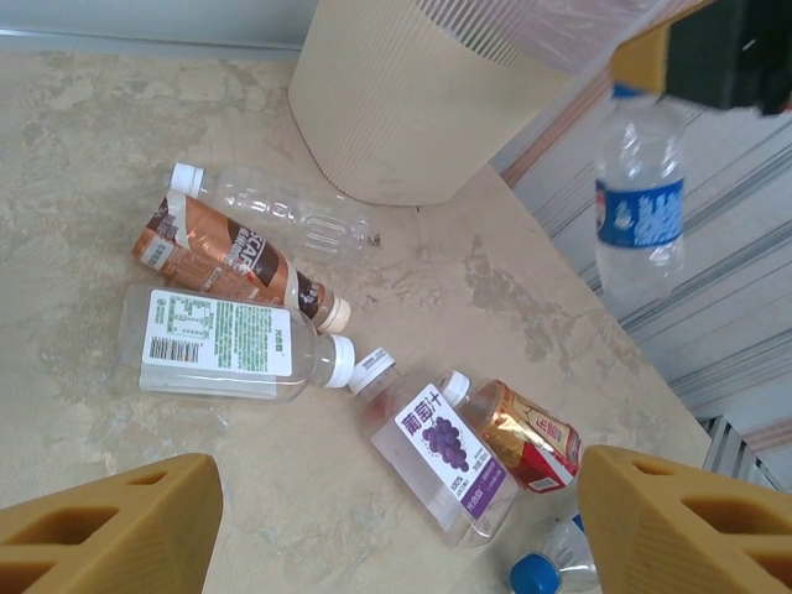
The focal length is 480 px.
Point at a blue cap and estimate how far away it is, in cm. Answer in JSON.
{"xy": [535, 574], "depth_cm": 34.5}
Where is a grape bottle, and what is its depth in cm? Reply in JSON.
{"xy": [449, 469], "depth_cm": 35.1}
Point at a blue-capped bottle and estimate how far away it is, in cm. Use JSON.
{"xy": [559, 566], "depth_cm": 35.9}
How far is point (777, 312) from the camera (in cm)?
61.2
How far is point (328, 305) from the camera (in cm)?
38.4
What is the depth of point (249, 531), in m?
0.299
